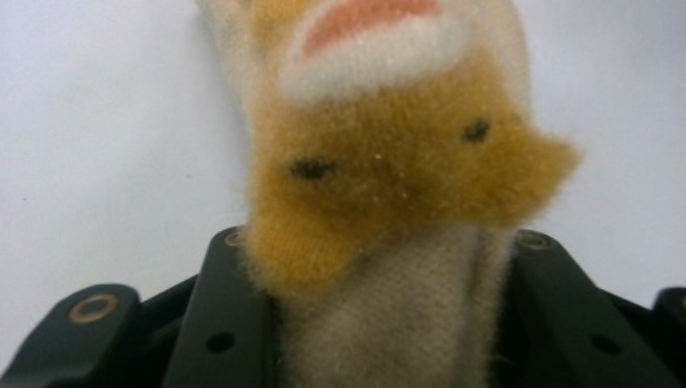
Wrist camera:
1. What's the range from the camera to point (565, 20), in m? Answer in JSON.
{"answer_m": 0.146}
2. From point (654, 105), how far is point (104, 230), in m? Answer in JSON.
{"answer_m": 0.207}
3. which one closer to camera, point (123, 199) or point (654, 105)? Answer in JSON.
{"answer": "point (123, 199)"}
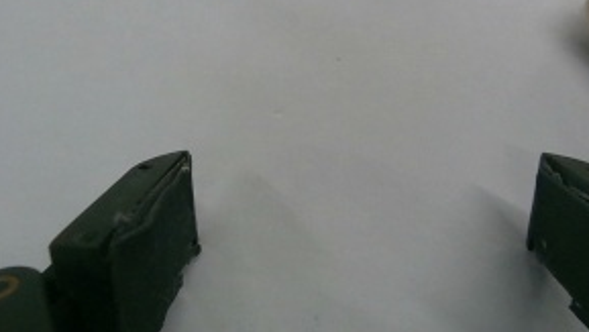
4. What's the range from the camera to point (327, 180), in m? Answer in JSON.
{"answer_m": 0.116}
5. From point (518, 161), how far is point (510, 316), in m? Answer in JSON.
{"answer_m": 0.041}
6. which one closer to camera, point (74, 212) or point (139, 263)? Answer in JSON.
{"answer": "point (139, 263)"}
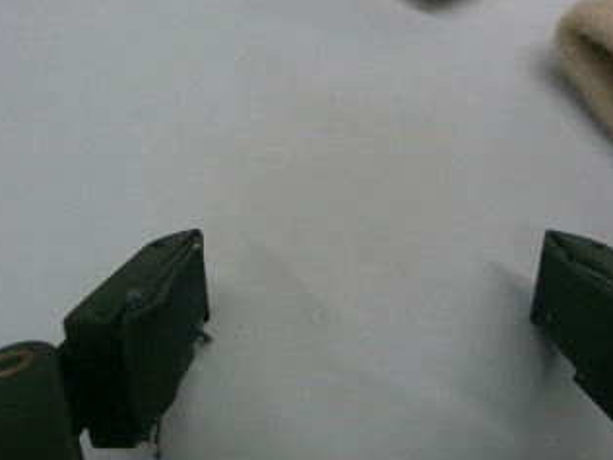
7. What's the range from the camera to point (78, 226), in m? Answer in JSON.
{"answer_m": 0.124}
8. From point (123, 154), how far is point (35, 82), in m? Answer in JSON.
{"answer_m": 0.048}
9. which one closer to camera, point (282, 111) or point (241, 389)? Answer in JSON.
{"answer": "point (241, 389)"}
